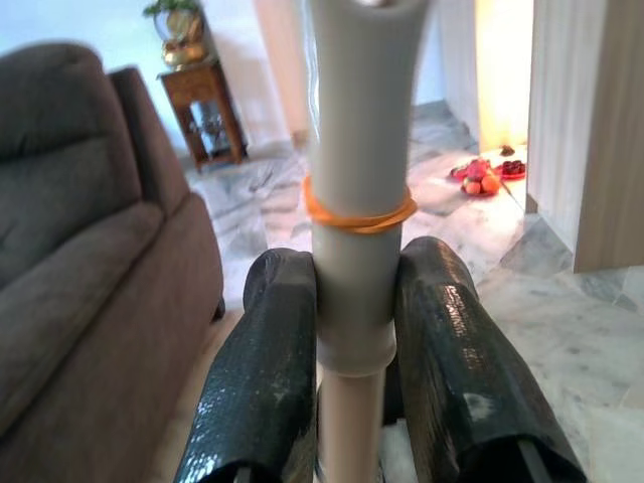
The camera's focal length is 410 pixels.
In this image, is the surface at (551, 266) over 700 millimetres away from the camera? Answer in JSON.
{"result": true}
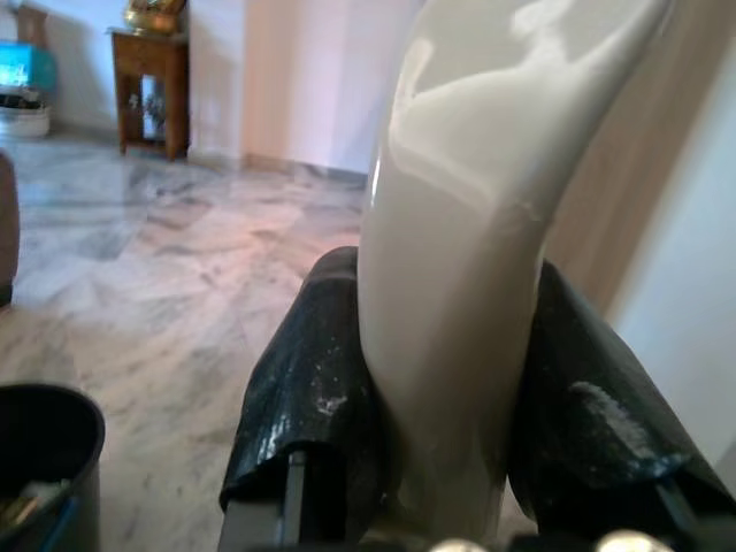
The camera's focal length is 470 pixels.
In this image, is the surface at (508, 405) over 90 millimetres away from the camera? Answer in JSON.
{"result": false}
